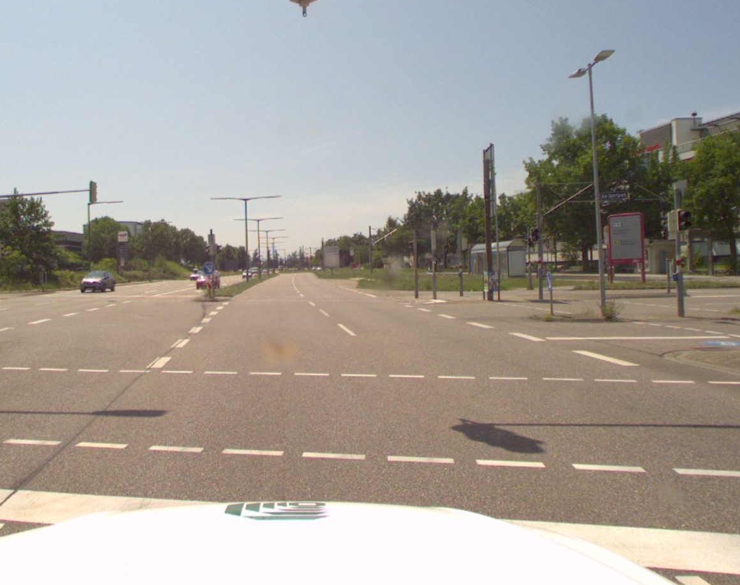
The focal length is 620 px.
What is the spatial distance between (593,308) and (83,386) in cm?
1862

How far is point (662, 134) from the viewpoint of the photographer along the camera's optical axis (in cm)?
7250

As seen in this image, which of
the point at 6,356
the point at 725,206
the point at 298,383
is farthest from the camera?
the point at 725,206

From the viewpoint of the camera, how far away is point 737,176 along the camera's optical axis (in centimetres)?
4530

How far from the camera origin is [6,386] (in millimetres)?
7675

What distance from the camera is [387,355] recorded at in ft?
36.6

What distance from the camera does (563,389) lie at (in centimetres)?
825

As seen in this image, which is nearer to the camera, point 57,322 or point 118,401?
point 118,401

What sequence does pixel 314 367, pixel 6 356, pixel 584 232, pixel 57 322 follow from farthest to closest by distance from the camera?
1. pixel 584 232
2. pixel 57 322
3. pixel 6 356
4. pixel 314 367

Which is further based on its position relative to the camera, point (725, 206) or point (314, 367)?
point (725, 206)

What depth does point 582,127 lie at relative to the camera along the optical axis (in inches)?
2535

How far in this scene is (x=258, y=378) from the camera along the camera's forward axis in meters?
8.53

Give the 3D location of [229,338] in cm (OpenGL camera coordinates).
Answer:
(-328, -103, -1374)

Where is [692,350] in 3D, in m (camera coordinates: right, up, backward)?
(5.49, -0.99, -12.03)

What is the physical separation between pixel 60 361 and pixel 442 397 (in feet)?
21.6

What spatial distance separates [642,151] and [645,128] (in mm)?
10881

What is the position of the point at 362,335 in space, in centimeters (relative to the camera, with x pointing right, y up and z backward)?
(-30, -95, -1431)

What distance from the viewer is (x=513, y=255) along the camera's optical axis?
166ft

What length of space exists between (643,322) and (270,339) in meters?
9.75

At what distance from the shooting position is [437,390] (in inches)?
312

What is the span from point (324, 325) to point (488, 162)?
14.1m

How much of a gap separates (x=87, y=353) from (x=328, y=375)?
5235 millimetres

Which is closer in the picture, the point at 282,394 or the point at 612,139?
the point at 282,394
